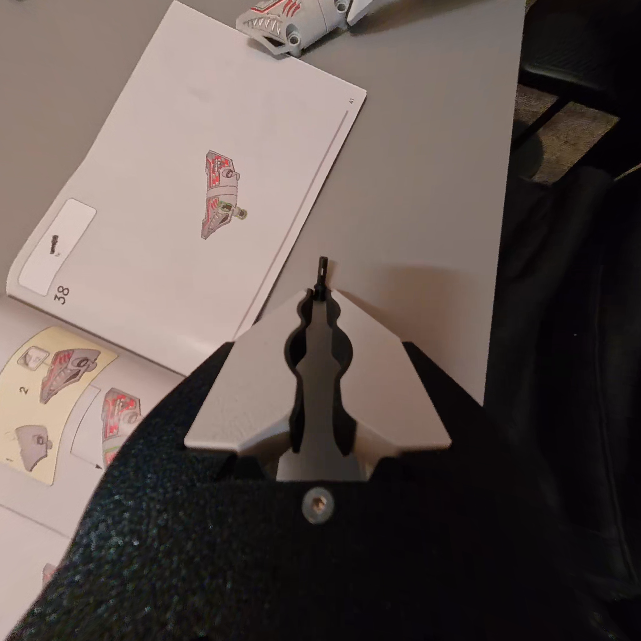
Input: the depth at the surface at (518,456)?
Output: Roughly 6.7 inches from the viewpoint.
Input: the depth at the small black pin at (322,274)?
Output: Roughly 5.9 inches from the viewpoint.
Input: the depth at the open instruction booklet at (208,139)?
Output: Roughly 6.1 inches from the viewpoint.
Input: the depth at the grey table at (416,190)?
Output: Roughly 6.3 inches from the viewpoint.
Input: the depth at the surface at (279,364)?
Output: Roughly 3.4 inches from the viewpoint.
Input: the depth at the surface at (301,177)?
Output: Roughly 6.2 inches from the viewpoint.
